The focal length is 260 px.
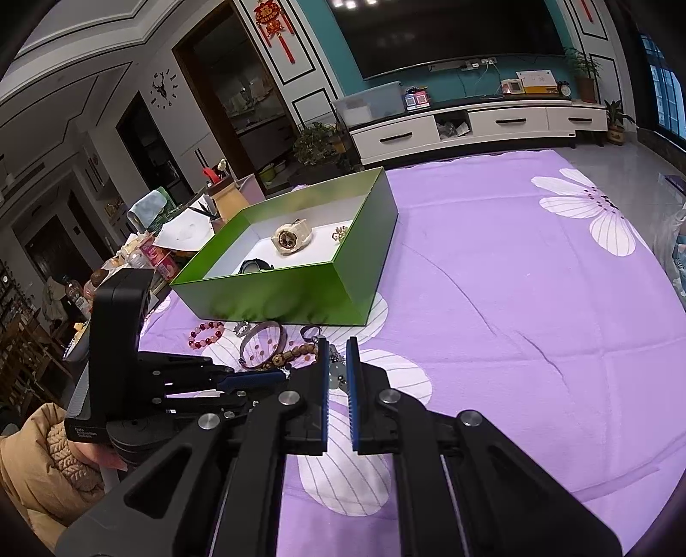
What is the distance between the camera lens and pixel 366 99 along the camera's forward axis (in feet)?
4.870

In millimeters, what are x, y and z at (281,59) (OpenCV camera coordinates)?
(-478, -1807, 1579)

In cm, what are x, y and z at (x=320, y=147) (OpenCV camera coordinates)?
(-14.3, -103.5, 189.5)

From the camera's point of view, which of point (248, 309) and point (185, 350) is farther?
point (185, 350)

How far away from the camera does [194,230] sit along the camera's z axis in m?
0.557

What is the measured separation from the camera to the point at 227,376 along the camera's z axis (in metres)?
0.184

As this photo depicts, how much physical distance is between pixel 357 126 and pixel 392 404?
191.0cm

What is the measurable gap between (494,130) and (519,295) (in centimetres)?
175.7

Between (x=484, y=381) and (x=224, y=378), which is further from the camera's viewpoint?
(x=224, y=378)

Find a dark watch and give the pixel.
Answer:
(255,266)

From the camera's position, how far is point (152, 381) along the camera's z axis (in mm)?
137

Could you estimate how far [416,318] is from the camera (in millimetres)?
218

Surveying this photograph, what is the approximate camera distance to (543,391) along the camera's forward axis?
4.84 inches

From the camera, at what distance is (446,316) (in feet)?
0.677

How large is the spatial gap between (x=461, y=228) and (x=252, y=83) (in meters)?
4.436

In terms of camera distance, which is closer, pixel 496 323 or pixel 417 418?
pixel 417 418

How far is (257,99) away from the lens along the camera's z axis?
3345mm

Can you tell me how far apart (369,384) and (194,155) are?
323.9cm
